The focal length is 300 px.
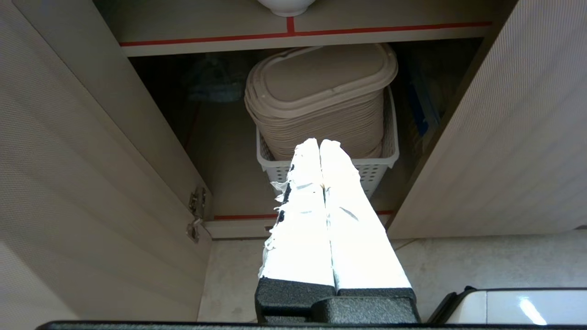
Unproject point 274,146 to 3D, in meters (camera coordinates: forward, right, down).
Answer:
(0.541, -0.037, -0.039)

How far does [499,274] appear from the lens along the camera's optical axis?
662 mm

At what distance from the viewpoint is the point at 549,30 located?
23.7cm

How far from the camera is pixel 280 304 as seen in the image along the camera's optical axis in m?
0.07

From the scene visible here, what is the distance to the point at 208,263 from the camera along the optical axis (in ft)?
2.34

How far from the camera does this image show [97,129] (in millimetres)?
330

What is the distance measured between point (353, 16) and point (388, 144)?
0.26 metres

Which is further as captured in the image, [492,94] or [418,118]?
[418,118]

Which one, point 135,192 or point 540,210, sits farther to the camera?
point 540,210

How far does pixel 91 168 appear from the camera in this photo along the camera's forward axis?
320mm

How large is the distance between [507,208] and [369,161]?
0.914 feet

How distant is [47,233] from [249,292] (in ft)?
1.58

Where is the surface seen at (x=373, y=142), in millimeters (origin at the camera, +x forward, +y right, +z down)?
(588, 158, -51)

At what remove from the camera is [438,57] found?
2.054ft

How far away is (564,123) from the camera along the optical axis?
1.108ft

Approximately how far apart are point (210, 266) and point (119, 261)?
361 millimetres

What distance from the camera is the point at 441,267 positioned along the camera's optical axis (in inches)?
26.75

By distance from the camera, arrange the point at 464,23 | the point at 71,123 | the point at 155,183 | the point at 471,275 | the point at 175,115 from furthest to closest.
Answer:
the point at 175,115, the point at 471,275, the point at 155,183, the point at 464,23, the point at 71,123

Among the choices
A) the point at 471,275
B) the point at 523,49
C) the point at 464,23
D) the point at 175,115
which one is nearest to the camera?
the point at 523,49

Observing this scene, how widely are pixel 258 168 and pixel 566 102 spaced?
23.29 inches

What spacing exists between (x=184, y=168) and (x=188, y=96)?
451mm

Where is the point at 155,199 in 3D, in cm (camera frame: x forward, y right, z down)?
(44.8, -21.1, 4.7)

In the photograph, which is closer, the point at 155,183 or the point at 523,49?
the point at 523,49
